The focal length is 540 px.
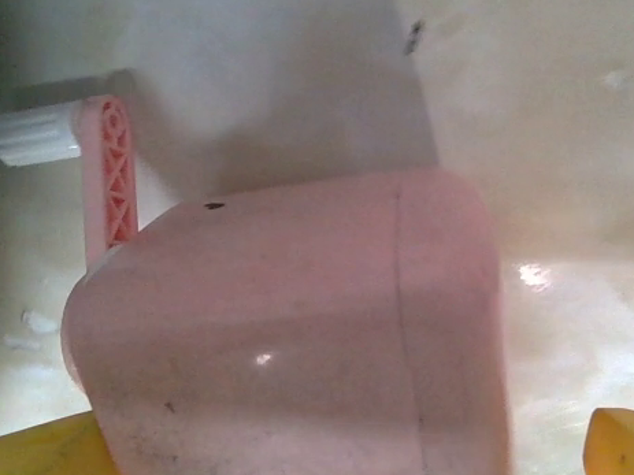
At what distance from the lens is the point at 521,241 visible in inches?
4.58

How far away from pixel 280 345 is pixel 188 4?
74mm

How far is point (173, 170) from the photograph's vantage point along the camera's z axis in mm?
123

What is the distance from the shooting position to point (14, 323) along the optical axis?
149mm

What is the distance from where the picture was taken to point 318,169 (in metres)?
0.118

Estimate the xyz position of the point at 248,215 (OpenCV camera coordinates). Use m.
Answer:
(-0.012, -0.004, 0.095)

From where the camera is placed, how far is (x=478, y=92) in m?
0.105

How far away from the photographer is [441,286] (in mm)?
66

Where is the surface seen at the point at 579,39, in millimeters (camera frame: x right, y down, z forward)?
(50, -38, 98)

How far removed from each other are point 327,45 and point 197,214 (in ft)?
0.137

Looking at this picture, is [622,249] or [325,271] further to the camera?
[622,249]

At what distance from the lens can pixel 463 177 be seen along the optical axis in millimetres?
112

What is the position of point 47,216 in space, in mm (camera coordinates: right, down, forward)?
(-65, -5, 134)

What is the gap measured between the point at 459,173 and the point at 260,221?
47 mm

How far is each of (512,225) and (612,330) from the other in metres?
0.037

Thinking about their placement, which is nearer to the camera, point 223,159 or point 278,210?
point 278,210

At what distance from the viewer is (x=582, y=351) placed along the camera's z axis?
0.125 m

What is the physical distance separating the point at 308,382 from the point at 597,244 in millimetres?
77

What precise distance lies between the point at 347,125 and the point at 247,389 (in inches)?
2.39

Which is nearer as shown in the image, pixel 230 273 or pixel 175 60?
pixel 230 273

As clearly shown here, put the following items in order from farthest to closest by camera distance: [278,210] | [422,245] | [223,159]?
[223,159] > [278,210] > [422,245]

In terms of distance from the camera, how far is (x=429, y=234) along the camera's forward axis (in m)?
0.073

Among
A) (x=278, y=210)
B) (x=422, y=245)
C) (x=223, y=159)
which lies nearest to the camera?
(x=422, y=245)
